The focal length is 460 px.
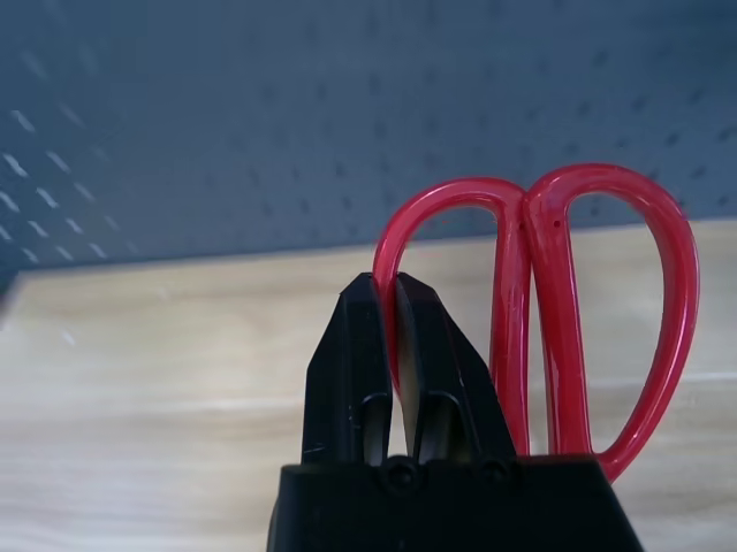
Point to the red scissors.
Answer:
(679, 288)

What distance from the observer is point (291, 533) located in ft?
0.19

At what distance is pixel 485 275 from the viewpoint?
29.5 centimetres

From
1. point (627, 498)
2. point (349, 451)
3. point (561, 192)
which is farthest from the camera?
point (627, 498)

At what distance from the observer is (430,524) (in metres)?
0.06

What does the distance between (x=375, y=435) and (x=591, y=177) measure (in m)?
0.09

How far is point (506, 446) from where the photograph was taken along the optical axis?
7.6cm

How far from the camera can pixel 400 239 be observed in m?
0.13

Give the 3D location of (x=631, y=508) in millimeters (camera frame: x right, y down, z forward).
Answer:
(125, 108, 208)

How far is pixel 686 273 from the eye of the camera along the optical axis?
12.7cm

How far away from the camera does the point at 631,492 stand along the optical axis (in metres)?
0.21

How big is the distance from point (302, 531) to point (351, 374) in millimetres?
37

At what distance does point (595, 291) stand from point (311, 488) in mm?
260

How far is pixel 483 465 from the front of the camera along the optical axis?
6.5 cm

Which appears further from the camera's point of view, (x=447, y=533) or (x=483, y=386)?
(x=483, y=386)

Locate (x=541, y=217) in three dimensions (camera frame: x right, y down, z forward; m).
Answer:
(0.048, -0.016, 0.122)

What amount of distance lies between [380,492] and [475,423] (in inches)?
0.99

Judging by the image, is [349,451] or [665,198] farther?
[665,198]
